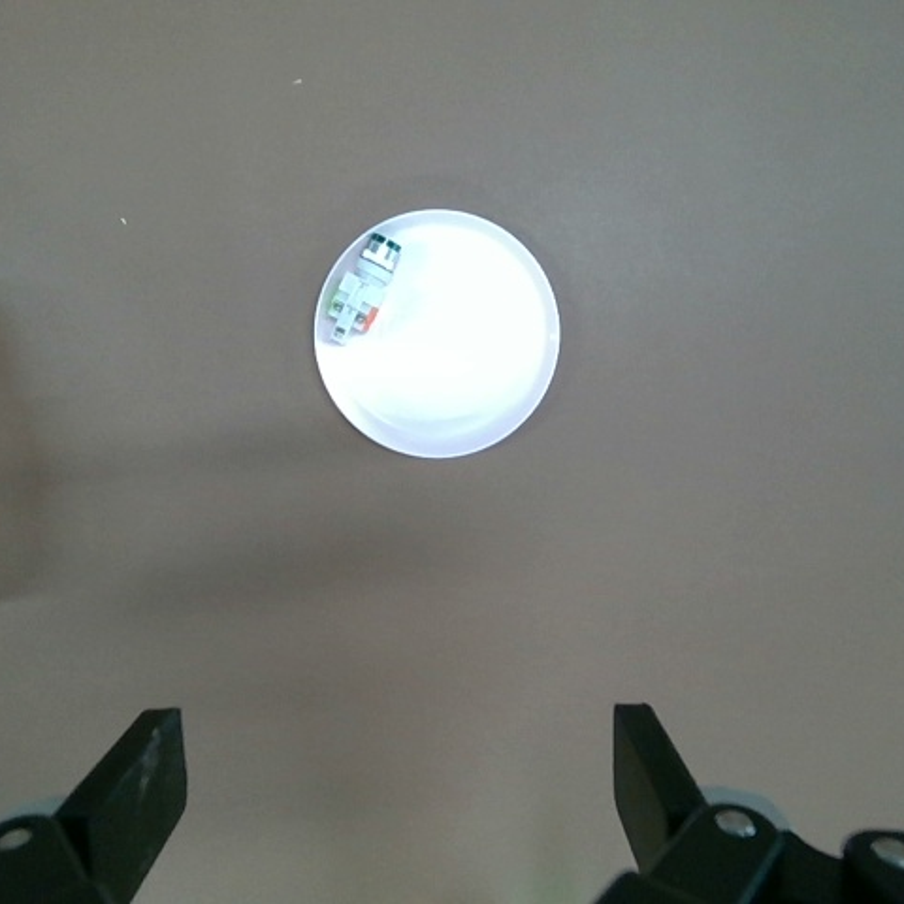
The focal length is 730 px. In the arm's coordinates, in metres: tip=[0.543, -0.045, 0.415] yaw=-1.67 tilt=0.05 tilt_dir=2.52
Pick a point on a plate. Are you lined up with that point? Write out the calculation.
Plate: pixel (449, 371)
Going straight down, the gripper lands at: (441, 446)
Error right in the picture ≈ 0.007 m
Error up in the picture ≈ 0.058 m
Picture right, in the arm's axes = (cos(yaw), sin(yaw)) = (cos(-1.67), sin(-1.67)) = (-0.099, -0.995)
Picture up, in the arm's axes = (-sin(yaw), cos(yaw)) = (0.995, -0.099)
Move = error right × picture right + error up × picture up = 0.007 × (-0.099, -0.995) + 0.058 × (0.995, -0.099) = (0.057, -0.013) m
New position = tip + move = (0.543, -0.045) + (0.057, -0.013) = (0.600, -0.058) m
Distance to move = √(0.057² + (-0.013)²) = 0.058 m
Lined up (within 0.02 m)? 0.058 ≥ 0.02, so no
